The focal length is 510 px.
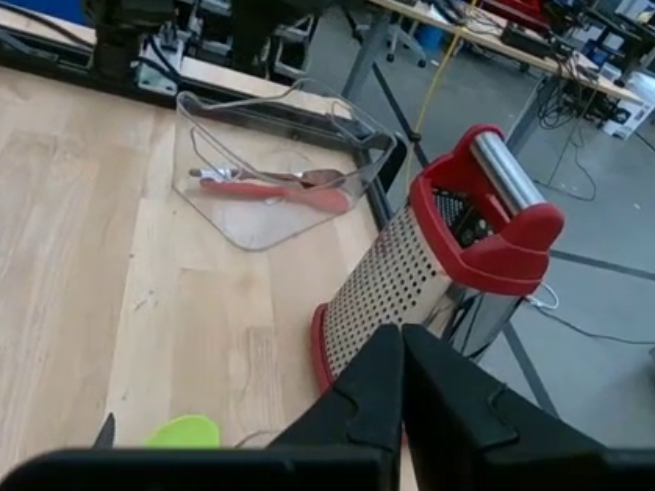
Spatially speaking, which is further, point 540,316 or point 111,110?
point 540,316

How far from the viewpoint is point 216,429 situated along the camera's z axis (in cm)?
38.4

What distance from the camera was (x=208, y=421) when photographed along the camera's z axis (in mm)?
386

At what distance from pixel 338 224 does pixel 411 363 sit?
583 mm

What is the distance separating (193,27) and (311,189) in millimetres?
1853

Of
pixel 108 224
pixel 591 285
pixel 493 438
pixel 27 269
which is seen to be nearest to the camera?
pixel 493 438

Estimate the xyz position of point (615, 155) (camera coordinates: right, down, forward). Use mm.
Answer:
(2749, -859, 4749)

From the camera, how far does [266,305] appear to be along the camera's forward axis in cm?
51.4

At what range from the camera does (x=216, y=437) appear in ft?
1.245

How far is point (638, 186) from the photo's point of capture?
4.272 m

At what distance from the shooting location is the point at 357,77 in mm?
3245

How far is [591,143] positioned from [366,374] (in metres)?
5.344

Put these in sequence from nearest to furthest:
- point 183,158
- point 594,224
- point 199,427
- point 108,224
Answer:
point 199,427, point 108,224, point 183,158, point 594,224

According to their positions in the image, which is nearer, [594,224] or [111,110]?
[111,110]

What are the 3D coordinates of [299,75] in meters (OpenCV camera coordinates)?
(-0.141, -0.865, 2.622)

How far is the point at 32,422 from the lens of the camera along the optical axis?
35.5 cm

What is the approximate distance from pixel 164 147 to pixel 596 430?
189.5cm

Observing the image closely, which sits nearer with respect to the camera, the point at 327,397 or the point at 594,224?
the point at 327,397

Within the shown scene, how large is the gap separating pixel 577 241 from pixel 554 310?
2.831 ft

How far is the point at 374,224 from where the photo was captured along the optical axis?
0.698m

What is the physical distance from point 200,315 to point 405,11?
2189 mm

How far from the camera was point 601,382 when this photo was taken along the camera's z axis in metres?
2.087

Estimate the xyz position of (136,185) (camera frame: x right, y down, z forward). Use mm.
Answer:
(-214, -68, 582)
